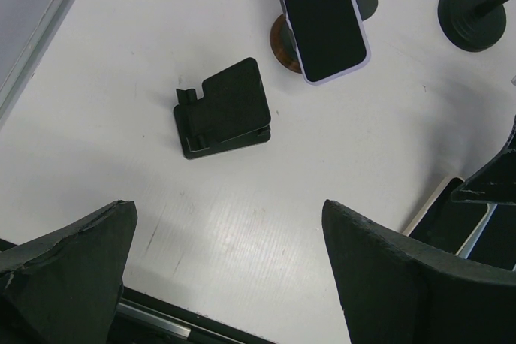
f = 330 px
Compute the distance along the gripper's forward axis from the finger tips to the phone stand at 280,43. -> Projected onto the approach axis, the distance from the fingertips to the phone stand at 280,43 comes to 328mm.
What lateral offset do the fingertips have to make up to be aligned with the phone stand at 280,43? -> The horizontal offset in the image from the tool tip to the phone stand at 280,43 is 67mm to the right.
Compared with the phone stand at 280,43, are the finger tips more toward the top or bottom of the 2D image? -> The finger tips are closer to the bottom edge than the phone stand at 280,43.
